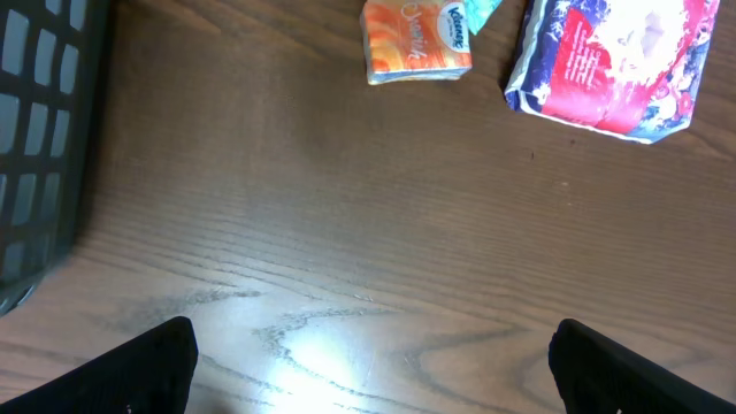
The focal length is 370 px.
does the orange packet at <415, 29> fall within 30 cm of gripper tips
Yep.

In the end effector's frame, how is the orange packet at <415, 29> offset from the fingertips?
Right by 3.1 cm, up by 7.0 cm, forward by 20.6 cm.

